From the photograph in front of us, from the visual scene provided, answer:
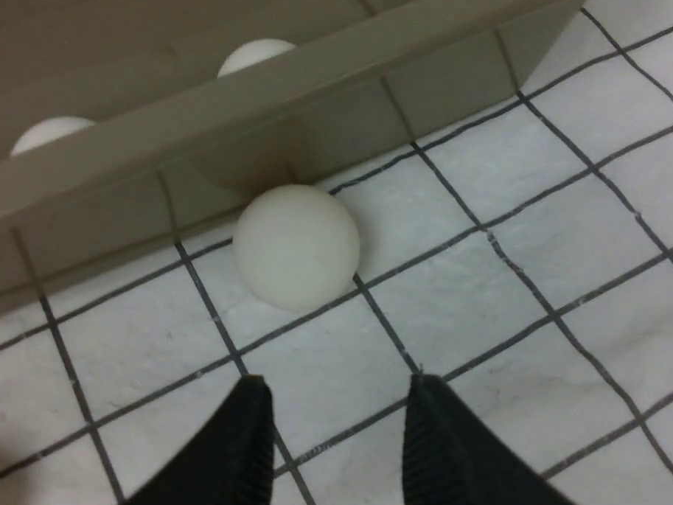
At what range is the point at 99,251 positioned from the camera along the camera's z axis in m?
0.199

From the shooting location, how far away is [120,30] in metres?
0.267

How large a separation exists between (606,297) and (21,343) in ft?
0.617

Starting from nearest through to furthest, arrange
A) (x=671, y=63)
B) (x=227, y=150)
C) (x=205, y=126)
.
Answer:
(x=205, y=126) → (x=227, y=150) → (x=671, y=63)

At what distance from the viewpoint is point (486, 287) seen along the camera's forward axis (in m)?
0.219

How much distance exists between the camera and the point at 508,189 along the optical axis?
0.238m

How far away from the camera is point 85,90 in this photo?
0.828ft

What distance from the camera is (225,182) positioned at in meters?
0.189

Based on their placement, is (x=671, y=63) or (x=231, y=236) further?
(x=671, y=63)

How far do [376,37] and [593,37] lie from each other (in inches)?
6.36

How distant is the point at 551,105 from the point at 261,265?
0.133 metres

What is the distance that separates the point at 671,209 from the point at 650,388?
68mm

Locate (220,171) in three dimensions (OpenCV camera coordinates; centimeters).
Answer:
(-3.1, -2.2, 17.9)

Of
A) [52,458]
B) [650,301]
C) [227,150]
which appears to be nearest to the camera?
[227,150]

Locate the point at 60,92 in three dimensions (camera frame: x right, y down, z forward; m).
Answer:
(-0.104, -0.060, 0.251)

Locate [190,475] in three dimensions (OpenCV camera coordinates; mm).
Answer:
(-18, 28, 83)

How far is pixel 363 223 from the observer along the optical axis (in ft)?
0.760

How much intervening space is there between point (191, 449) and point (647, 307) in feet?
0.567

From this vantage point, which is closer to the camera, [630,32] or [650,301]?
[650,301]

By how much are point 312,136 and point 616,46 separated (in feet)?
0.504

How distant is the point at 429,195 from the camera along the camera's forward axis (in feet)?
0.774

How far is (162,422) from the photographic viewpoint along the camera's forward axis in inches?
7.83

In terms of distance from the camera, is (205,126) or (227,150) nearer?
(205,126)
